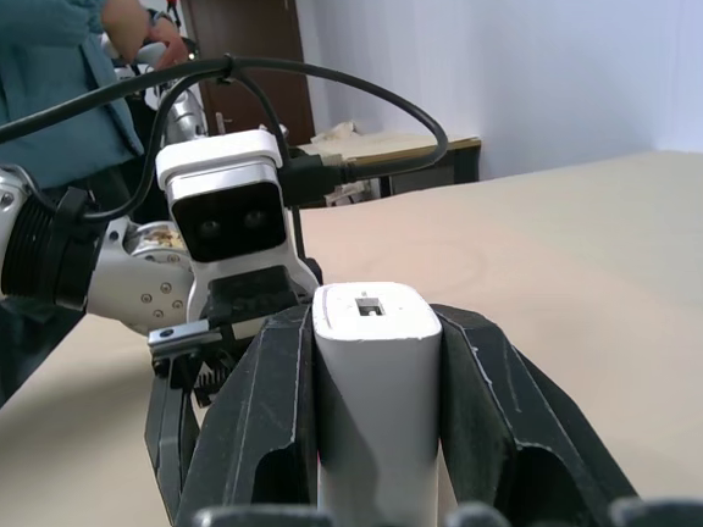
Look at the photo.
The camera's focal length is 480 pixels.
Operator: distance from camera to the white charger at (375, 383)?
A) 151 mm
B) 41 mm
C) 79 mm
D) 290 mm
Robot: C
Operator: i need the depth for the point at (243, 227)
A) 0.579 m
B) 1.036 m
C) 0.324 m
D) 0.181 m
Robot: D
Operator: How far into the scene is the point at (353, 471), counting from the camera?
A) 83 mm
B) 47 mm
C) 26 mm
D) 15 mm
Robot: A
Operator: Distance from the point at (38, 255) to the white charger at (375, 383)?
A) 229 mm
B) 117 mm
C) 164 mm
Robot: A
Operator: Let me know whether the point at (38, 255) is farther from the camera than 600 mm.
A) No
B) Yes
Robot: A
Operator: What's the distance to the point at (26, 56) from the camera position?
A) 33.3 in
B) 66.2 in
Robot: A
